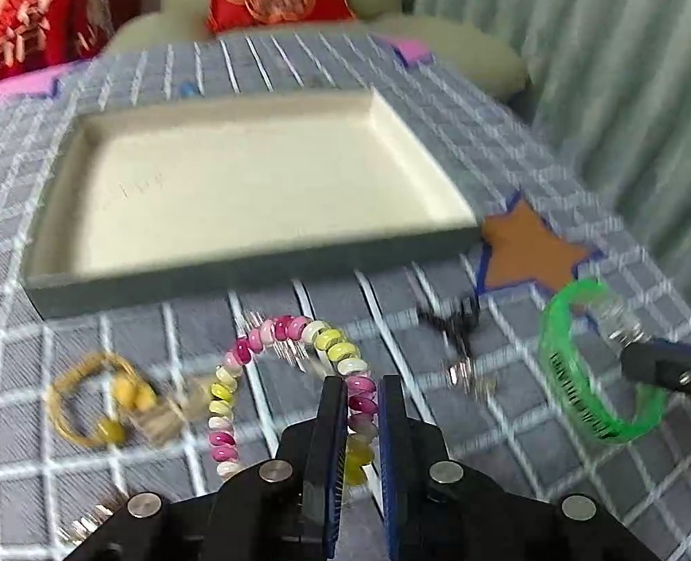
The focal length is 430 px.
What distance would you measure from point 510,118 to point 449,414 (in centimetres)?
42.2

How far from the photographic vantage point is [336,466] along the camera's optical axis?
78mm

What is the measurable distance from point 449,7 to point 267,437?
1.393 metres

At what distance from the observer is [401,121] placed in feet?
1.196

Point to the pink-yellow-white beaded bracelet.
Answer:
(249, 353)

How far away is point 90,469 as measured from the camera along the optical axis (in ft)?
0.546

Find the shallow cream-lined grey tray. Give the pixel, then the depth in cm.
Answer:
(249, 181), 32.0 cm

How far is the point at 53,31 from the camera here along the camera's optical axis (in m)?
0.660

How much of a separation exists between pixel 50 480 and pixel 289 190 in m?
0.255

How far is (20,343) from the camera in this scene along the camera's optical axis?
0.659 ft

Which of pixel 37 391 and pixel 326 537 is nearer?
pixel 326 537

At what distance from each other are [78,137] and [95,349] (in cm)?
21.0

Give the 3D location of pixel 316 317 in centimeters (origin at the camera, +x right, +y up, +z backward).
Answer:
(-1.7, -2.2, -24.8)

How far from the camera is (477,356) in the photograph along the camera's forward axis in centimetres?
24.4

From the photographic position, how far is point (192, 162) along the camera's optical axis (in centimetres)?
32.9

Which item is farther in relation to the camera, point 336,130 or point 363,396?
point 336,130

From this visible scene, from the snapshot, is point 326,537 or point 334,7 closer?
point 326,537

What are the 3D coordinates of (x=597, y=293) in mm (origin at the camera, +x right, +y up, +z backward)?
(122, -7, -180)

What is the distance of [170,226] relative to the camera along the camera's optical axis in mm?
277
